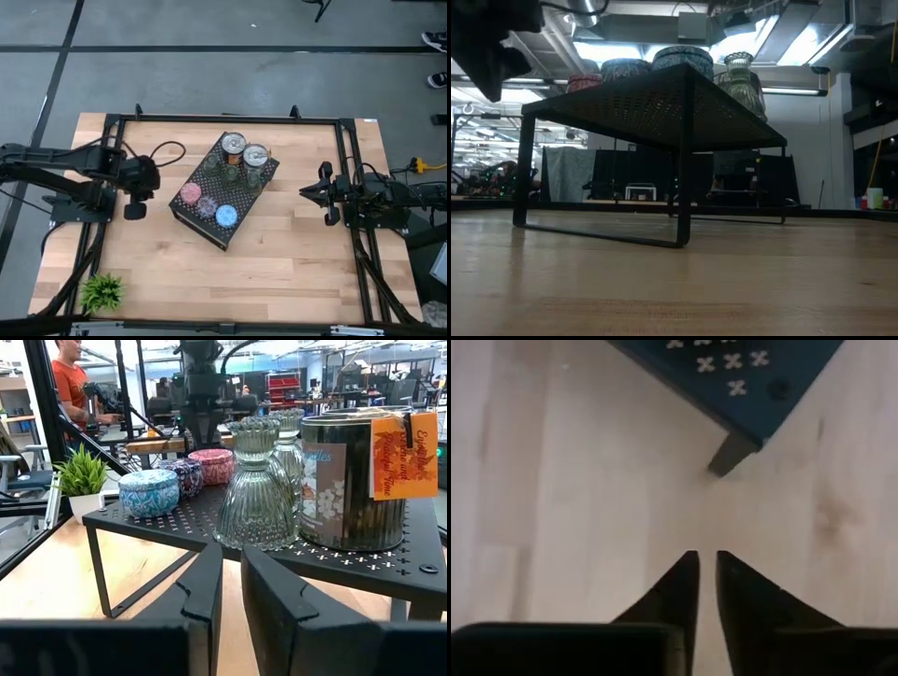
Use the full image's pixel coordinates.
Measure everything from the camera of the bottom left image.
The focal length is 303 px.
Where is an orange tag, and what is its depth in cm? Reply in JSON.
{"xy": [402, 457], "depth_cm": 18.0}
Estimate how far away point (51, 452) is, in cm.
70.6
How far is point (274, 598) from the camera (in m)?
0.070
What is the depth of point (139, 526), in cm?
28.4
